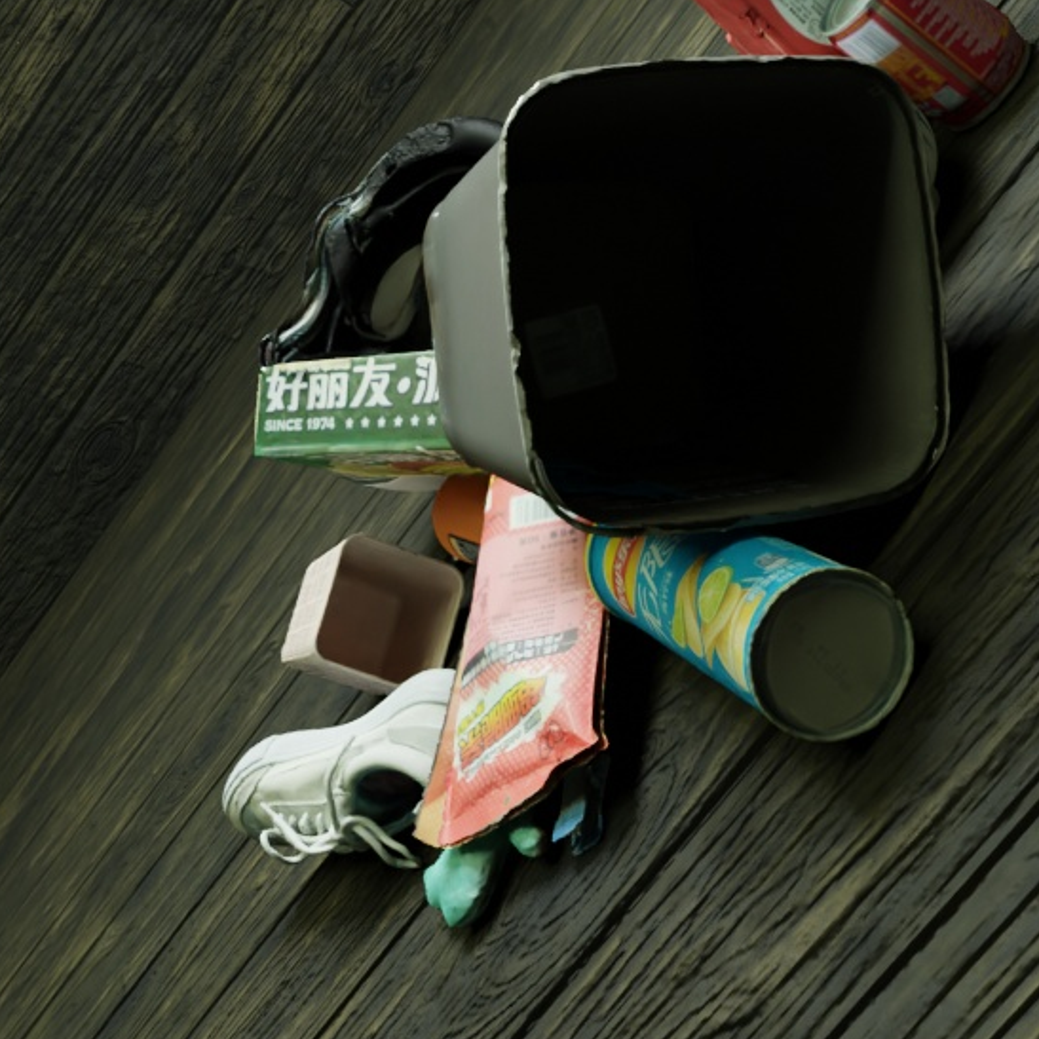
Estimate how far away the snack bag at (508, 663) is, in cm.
91.4
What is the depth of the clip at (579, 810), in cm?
84.5
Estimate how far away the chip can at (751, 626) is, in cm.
76.7
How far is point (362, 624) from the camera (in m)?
1.145
